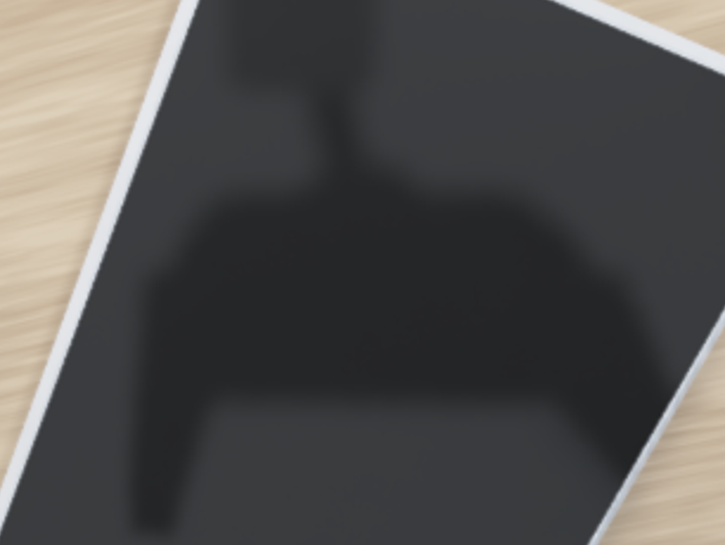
Input: What's the range from the camera to the phone located at (349, 375)? Reply in plain English.
Output: Maybe 11 centimeters.
Input: From where this photo was taken, how far away is the point at (517, 389)? Reply in plain English.
Output: It's roughly 11 centimeters from the lens.
Input: Tell me the distance between the camera and the point at (311, 434). Reply in plain English.
Output: It's about 11 centimeters away.
Input: In this photo, does the point at (221, 159) lie less than 4.8 centimeters from the point the shot was taken from? (yes/no)
Output: no
Input: What is the distance between the camera and the point at (138, 103)? Reply in plain English.
Output: 10 centimeters from the camera.
Input: Measure how far the phone located at (349, 375) and the point at (505, 183) are from each other. Reply in plain English.
Output: It comes to 3 centimeters.
